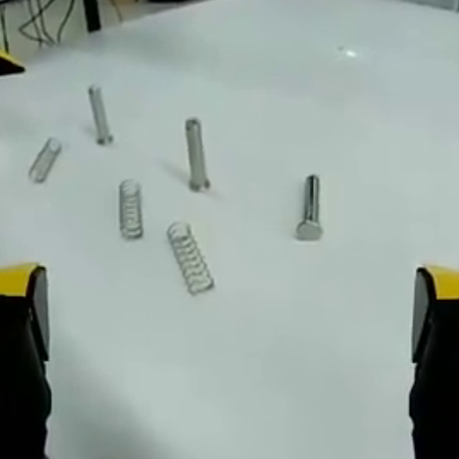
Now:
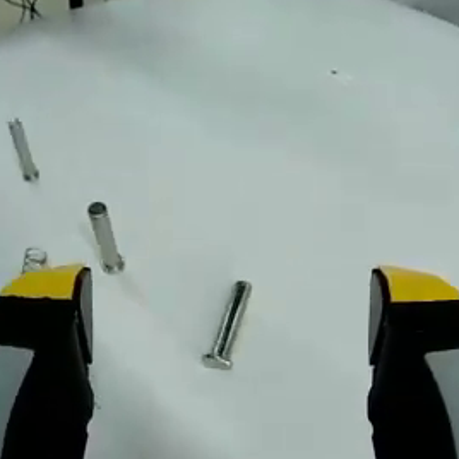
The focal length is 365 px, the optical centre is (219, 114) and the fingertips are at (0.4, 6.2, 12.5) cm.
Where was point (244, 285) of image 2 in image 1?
[314, 178]
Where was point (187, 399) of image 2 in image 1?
[290, 265]
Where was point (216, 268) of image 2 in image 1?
[286, 174]
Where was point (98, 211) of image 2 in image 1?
[191, 127]
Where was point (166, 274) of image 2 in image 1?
[247, 184]
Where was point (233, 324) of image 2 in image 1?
[313, 203]
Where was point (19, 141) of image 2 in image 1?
[97, 106]
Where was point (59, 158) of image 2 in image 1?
[126, 127]
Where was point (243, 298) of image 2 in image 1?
[316, 186]
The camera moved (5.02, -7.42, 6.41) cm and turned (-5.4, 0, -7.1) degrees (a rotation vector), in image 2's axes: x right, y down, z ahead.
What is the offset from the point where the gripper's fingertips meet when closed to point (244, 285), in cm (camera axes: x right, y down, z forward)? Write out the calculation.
In image 1: (314, 178)
Lens distortion: too large to triangulate
Depth ≈ 20.8 cm
Right of the camera ≈ 1.5 cm
Down from the camera ≈ 10.6 cm
From the fingertips = (right, down, depth) - fingertips = (1.5, 10.6, 20.8) - (0.4, 6.2, 12.5) = (1.1, 4.4, 8.3) cm
Would the fingertips close on that exact spot? no
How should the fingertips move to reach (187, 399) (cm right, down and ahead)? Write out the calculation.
In image 1: (290, 265)
Lens distortion: too large to triangulate
Depth ≈ 15.0 cm
Right of the camera ≈ -1.7 cm
Down from the camera ≈ 15.3 cm
From the fingertips = (right, down, depth) - fingertips = (-1.7, 15.3, 15.0) - (0.4, 6.2, 12.5) = (-2.1, 9.1, 2.5) cm
Would the fingertips close on that exact spot? no
